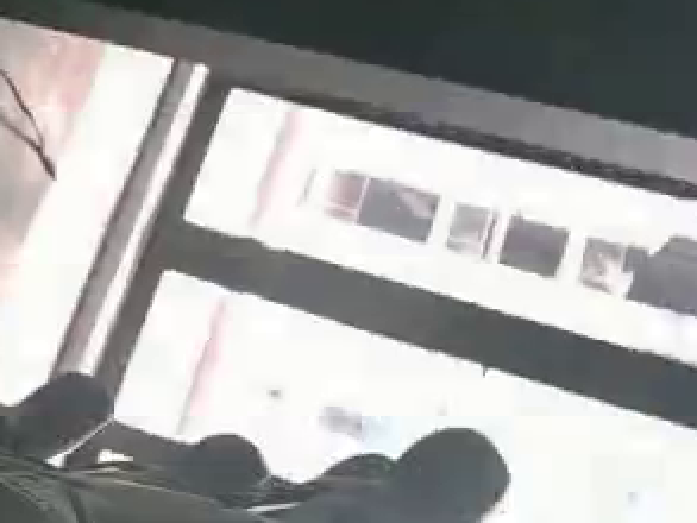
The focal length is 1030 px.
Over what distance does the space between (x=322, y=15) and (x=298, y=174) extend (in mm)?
1818

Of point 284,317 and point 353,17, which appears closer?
point 353,17

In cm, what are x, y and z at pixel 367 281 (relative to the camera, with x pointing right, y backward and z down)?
(3.2, -208.0, 3.8)

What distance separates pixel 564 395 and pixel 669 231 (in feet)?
1.26

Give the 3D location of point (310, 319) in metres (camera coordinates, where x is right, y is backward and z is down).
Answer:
(-0.082, -2.083, 0.114)

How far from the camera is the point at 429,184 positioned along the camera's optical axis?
2146 millimetres

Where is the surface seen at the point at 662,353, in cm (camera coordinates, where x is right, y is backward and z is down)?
(57.0, -198.6, 16.5)

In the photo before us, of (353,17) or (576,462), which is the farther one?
(576,462)

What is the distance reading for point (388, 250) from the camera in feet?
6.94

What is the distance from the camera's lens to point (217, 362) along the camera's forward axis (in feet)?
6.83

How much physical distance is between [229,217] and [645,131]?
72.78 inches

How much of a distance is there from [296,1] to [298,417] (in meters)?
1.72

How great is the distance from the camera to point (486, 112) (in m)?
0.37

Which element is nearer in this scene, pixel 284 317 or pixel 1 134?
pixel 1 134

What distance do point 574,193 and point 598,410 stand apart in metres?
0.43

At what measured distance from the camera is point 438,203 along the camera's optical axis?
6.993 feet

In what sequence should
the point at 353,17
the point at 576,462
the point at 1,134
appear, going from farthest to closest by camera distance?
1. the point at 576,462
2. the point at 1,134
3. the point at 353,17

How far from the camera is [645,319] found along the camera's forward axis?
203.6 centimetres

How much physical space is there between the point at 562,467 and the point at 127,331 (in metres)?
0.89

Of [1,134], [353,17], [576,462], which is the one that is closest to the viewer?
[353,17]

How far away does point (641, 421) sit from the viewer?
1.98m

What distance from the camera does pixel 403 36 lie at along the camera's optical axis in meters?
0.36

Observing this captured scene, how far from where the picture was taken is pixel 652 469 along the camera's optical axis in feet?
6.42
